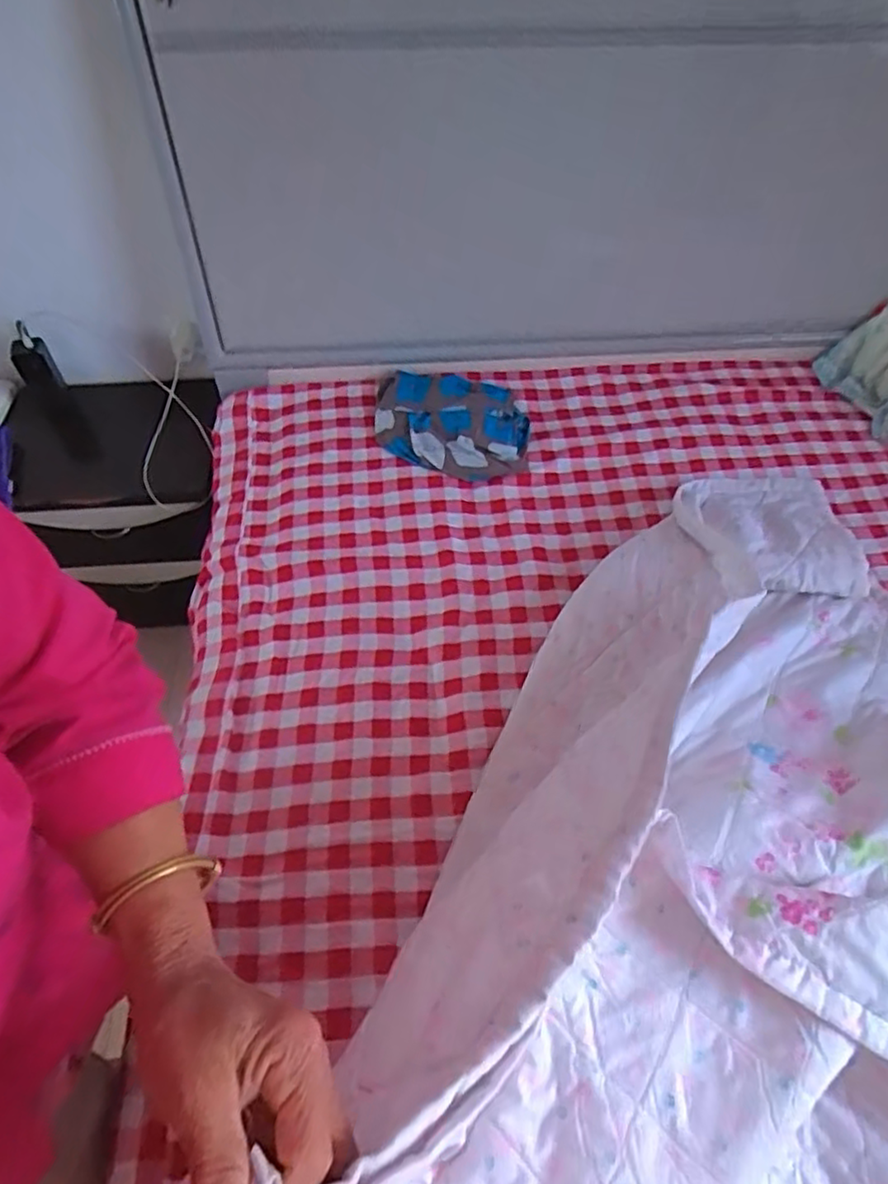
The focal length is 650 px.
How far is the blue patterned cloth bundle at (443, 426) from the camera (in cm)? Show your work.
Edges: (375, 406), (528, 443)
Actual size ≈ 27.0 cm
Size in pixels = √((528 − 375)² + (443 − 406)²) = 157 px
Depth = focal length × actual size / size in pixels = 650 × 27.0 / 157 = 111.8 cm
